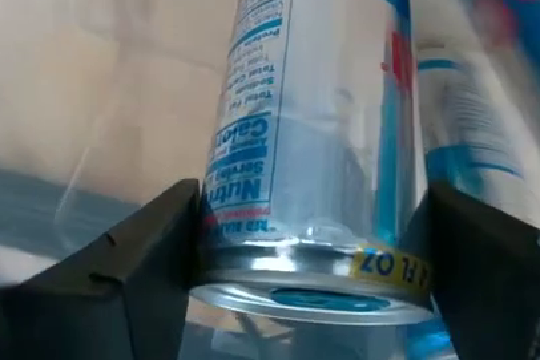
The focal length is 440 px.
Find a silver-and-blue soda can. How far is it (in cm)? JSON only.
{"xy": [314, 242], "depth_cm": 7.7}
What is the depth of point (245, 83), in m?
0.098
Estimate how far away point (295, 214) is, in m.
0.079
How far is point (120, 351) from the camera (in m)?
0.061
